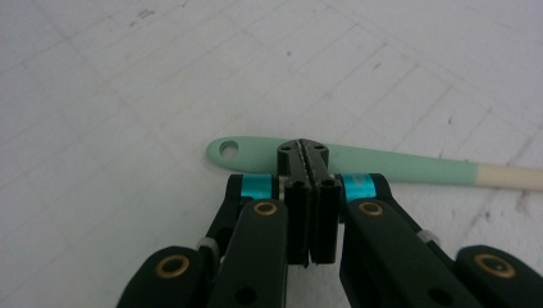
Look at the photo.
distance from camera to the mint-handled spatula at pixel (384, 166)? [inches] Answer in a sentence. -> The camera is separated from the mint-handled spatula at pixel (384, 166) by 3.9 inches.
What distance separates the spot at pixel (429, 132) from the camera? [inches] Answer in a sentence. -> The distance between the lens and the spot at pixel (429, 132) is 4.9 inches.
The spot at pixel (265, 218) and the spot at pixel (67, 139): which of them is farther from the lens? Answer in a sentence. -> Comparing the spot at pixel (265, 218) with the spot at pixel (67, 139), the object at greater depth is the spot at pixel (67, 139).
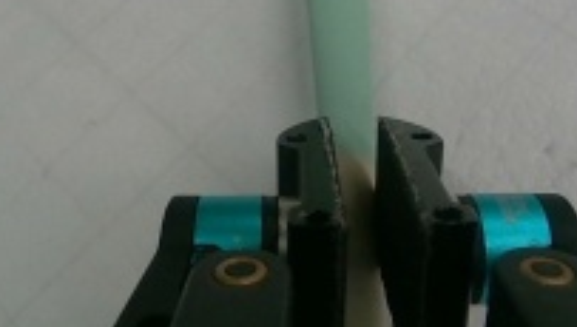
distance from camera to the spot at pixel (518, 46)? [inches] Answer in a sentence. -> The camera is separated from the spot at pixel (518, 46) by 5.2 inches.
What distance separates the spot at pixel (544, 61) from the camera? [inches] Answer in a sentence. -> The distance between the lens and the spot at pixel (544, 61) is 5.1 inches.
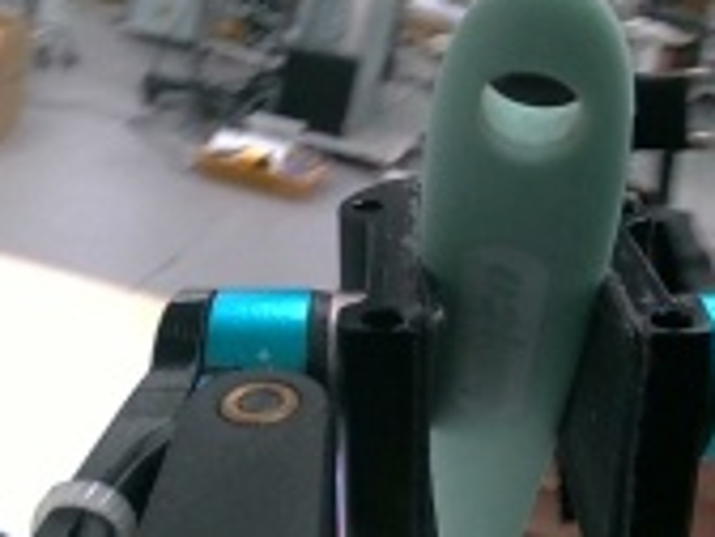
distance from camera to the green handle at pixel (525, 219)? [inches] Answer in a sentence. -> The camera is separated from the green handle at pixel (525, 219) by 3.4 inches.
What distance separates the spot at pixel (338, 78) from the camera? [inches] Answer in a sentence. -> The distance between the lens and the spot at pixel (338, 78) is 136.3 inches.
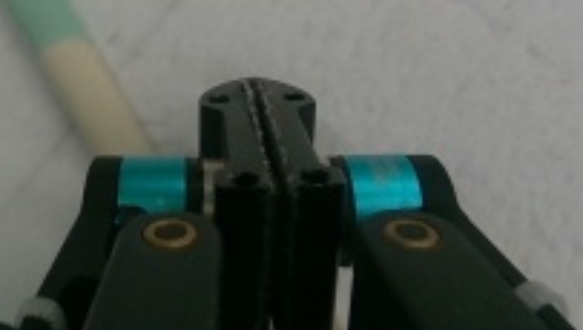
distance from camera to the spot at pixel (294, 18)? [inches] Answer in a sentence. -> The camera is separated from the spot at pixel (294, 18) by 4.9 inches.
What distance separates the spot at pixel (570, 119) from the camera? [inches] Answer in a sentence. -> The distance between the lens and the spot at pixel (570, 119) is 5.1 inches.
